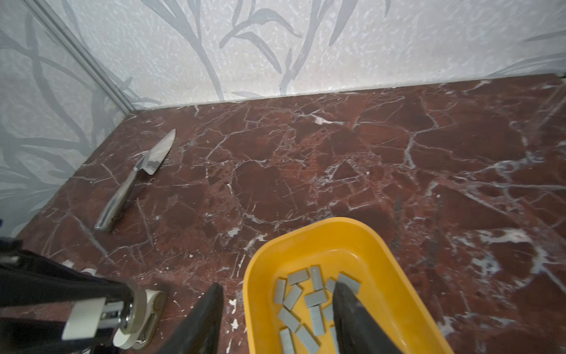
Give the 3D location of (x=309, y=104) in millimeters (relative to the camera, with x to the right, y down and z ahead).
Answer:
(84, -171, 497)

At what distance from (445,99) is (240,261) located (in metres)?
0.496

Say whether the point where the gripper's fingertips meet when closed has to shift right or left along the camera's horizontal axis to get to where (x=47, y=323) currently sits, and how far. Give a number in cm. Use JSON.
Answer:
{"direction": "left", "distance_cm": 16.1}

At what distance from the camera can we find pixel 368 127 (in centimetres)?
41.0

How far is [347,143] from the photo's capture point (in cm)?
39.9

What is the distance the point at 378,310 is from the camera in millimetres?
234

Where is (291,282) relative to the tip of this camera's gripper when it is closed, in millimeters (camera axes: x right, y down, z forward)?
(22, 81, 176)

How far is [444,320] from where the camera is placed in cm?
22.0

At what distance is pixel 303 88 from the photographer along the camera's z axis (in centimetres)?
55.5

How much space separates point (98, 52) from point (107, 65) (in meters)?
0.035

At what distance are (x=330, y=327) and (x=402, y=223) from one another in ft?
0.549

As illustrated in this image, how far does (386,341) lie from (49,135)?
33.66 inches

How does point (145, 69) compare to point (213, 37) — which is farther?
point (145, 69)

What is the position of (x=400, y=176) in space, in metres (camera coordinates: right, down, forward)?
(0.209, -0.003, 0.332)

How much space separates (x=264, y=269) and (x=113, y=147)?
0.611m

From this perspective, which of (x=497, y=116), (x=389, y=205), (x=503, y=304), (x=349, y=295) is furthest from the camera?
(x=497, y=116)

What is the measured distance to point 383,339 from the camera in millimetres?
61

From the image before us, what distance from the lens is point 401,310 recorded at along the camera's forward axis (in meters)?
0.210

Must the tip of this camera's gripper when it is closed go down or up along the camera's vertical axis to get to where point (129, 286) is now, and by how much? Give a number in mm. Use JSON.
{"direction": "down", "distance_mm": 28}

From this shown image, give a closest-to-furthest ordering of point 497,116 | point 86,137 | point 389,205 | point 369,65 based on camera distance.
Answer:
1. point 389,205
2. point 497,116
3. point 369,65
4. point 86,137

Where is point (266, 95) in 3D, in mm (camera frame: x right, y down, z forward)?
(-27, -233, 598)

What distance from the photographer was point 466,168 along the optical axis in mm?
315

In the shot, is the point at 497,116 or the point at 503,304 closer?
the point at 503,304

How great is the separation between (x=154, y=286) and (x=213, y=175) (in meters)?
0.210

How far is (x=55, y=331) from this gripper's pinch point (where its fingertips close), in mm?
161

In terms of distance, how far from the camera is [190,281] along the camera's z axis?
1.020 feet

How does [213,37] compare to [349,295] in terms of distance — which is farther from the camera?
[213,37]
